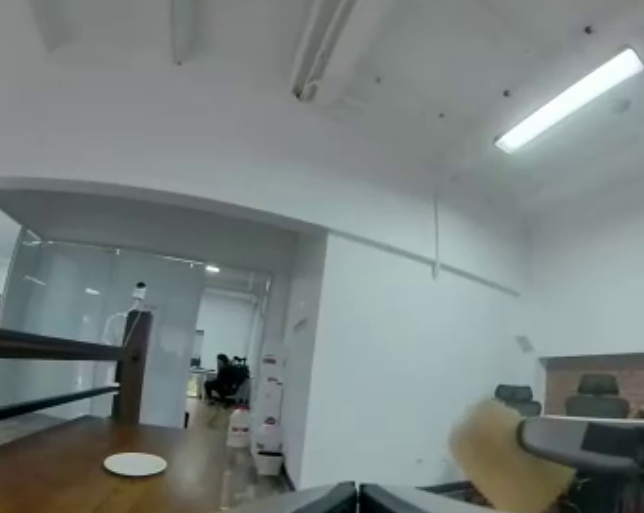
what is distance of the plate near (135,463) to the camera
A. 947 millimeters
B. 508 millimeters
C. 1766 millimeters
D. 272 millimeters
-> B. 508 millimeters
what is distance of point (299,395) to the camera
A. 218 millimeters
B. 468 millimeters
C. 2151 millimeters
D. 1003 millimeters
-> C. 2151 millimeters
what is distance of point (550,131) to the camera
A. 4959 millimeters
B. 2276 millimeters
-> B. 2276 millimeters
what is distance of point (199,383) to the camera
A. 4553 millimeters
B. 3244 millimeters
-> A. 4553 millimeters
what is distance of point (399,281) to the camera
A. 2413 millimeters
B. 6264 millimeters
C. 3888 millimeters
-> A. 2413 millimeters
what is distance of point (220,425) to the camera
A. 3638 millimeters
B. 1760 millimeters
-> A. 3638 millimeters
